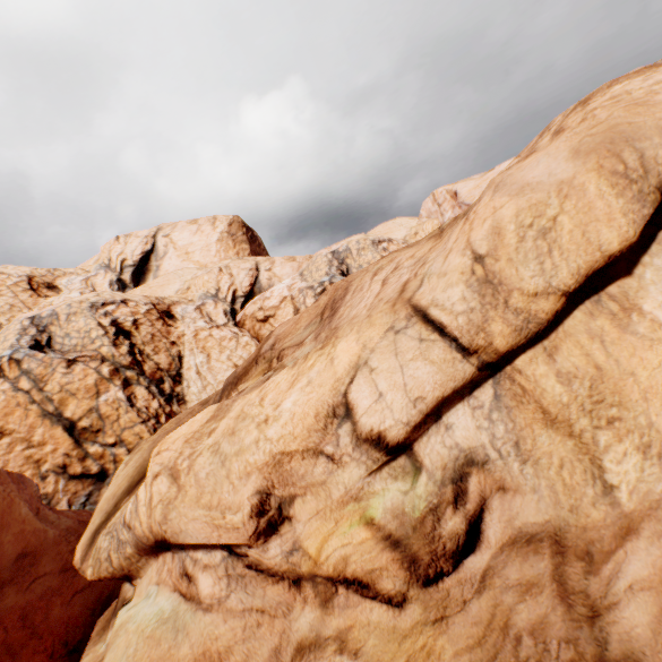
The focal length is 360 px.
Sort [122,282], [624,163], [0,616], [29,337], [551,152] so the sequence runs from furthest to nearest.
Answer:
[122,282] > [29,337] > [0,616] > [551,152] > [624,163]

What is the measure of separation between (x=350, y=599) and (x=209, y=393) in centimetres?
3078

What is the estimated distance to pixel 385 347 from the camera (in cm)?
694

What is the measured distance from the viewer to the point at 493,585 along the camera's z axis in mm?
5974

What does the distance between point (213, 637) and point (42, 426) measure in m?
28.6

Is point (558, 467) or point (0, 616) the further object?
point (0, 616)

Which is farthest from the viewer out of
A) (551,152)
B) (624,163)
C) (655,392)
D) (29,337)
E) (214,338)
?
(214,338)

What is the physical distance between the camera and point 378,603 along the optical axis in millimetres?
6379

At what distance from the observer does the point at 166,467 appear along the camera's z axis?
22.3ft

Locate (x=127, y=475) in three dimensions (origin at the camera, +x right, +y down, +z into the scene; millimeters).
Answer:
(-5896, 4197, 10710)

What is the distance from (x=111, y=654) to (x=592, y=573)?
9.24 m

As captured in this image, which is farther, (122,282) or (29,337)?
(122,282)

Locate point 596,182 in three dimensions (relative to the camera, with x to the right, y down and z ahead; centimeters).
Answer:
(455, -254, 605)

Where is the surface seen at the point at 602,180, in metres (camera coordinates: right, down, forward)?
(4.63, -2.57, 6.02)

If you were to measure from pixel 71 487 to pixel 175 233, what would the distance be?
55127 mm

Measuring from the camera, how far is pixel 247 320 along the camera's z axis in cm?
4064

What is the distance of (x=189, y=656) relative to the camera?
21.9ft

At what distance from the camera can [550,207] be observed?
6268 millimetres

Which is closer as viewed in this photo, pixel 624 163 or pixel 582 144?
pixel 624 163

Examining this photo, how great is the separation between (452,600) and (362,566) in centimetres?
158

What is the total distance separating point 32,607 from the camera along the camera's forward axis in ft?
34.2

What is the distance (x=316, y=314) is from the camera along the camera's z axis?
10.6 meters

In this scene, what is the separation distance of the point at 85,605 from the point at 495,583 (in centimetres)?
1302
